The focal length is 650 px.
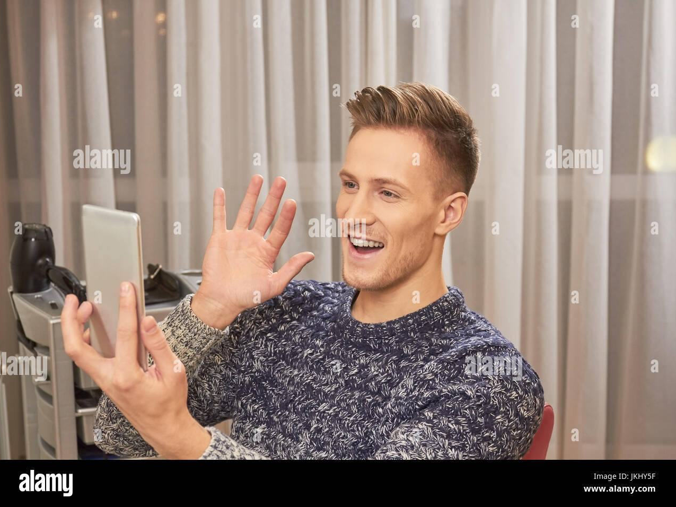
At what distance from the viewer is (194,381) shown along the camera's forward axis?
1.22 metres

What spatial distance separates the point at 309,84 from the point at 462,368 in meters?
1.55

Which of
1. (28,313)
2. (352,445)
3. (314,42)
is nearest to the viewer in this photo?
(352,445)

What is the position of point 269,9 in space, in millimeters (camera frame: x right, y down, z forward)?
(-245, -873, 2326)

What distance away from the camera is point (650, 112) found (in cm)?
231

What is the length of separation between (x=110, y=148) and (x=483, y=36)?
1402 millimetres

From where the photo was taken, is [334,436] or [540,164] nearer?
[334,436]

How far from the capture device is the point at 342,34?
232 centimetres

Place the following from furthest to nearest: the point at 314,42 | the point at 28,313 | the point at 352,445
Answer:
the point at 314,42 > the point at 28,313 > the point at 352,445

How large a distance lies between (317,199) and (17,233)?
1.11m

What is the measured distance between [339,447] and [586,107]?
1.70 metres

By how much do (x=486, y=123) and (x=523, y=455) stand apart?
150 centimetres

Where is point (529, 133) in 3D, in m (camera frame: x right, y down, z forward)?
(0.69, -0.43, 2.35)

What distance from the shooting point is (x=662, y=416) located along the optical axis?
2347 mm

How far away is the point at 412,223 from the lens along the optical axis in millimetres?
1186

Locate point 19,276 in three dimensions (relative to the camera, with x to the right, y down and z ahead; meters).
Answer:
(-0.85, 0.06, 1.74)

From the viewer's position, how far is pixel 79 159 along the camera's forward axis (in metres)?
2.35

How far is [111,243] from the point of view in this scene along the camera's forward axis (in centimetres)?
94

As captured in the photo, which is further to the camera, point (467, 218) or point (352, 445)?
point (467, 218)

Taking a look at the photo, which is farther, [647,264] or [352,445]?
[647,264]

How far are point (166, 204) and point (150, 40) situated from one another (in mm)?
586

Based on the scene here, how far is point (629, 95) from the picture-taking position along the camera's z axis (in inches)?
92.2

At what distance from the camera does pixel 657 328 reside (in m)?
2.34
